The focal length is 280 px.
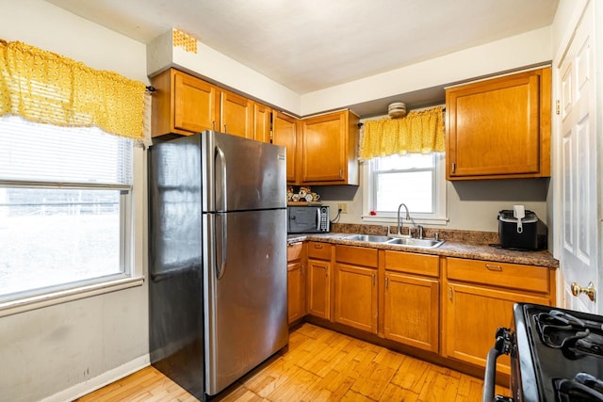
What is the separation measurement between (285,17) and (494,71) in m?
1.56

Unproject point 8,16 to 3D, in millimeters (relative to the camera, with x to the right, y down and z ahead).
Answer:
(-1615, -1020, 1538)

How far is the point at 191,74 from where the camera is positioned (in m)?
2.08

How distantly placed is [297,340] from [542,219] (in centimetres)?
222

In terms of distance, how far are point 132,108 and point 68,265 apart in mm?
1125

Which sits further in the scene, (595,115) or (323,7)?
(323,7)

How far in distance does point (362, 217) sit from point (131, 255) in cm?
219

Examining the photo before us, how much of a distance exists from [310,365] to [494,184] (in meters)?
2.10

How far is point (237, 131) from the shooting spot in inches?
95.4

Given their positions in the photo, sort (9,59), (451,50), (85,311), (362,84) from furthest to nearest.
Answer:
(362,84) > (451,50) > (85,311) > (9,59)

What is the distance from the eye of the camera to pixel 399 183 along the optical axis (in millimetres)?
2891

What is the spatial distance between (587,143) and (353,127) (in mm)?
2004

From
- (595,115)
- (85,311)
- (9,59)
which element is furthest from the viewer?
(85,311)

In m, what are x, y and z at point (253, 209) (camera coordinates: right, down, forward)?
(-0.33, 0.06, 1.95)

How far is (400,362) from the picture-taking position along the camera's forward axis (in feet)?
7.06

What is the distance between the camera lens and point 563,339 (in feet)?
2.32

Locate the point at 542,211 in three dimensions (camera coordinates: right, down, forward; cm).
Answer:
(187, 8, 217)

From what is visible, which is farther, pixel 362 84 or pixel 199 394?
pixel 362 84

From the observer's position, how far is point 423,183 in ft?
9.03

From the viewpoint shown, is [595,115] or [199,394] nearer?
[595,115]

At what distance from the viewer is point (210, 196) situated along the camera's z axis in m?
1.69

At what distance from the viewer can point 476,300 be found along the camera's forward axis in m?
1.93

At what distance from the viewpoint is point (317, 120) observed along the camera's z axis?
3041mm
